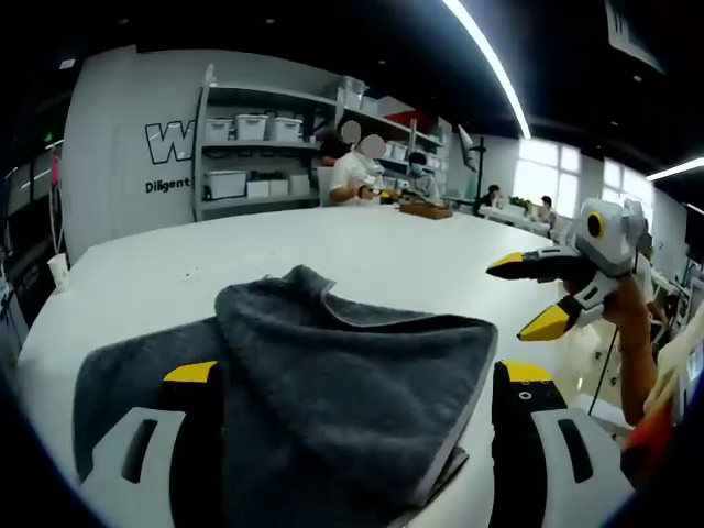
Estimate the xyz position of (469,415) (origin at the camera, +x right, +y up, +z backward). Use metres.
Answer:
(0.107, -0.144, -0.168)

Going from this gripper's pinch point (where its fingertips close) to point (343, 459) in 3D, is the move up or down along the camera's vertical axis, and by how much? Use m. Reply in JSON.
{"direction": "down", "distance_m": 0.080}

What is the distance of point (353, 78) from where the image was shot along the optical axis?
7.278 ft

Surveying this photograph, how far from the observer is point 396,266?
52.3cm

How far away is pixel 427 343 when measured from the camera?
261 millimetres

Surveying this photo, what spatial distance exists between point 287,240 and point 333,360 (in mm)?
497

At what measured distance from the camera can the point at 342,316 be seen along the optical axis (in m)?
0.309

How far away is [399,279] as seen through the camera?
460 mm

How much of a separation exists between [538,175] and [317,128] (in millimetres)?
4817

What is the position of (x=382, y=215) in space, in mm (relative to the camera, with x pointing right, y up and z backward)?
(132, 252, -1187)

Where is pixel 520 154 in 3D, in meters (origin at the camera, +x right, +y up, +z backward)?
(3.867, 2.571, -4.032)

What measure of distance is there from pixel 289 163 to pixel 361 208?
189.6cm

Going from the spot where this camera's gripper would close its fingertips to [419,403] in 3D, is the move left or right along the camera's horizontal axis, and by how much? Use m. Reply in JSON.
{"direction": "right", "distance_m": 0.061}

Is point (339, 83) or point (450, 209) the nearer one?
point (450, 209)

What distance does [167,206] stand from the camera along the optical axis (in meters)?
1.806

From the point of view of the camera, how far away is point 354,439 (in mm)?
131

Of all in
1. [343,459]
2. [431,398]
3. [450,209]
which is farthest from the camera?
[450,209]

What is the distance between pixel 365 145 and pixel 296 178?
1.246 meters

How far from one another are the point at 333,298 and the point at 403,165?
3.681 metres

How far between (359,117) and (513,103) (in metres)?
2.565

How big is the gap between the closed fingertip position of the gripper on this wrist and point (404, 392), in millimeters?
112

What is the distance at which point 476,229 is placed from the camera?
3.673 ft

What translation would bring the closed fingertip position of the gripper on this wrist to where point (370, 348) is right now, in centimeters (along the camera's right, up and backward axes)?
(1.7, -4.2, -11.9)

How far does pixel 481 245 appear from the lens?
0.783 m

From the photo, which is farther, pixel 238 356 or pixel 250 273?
pixel 250 273

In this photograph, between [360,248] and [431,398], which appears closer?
[431,398]

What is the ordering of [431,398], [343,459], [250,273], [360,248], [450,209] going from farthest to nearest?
[450,209]
[360,248]
[250,273]
[431,398]
[343,459]
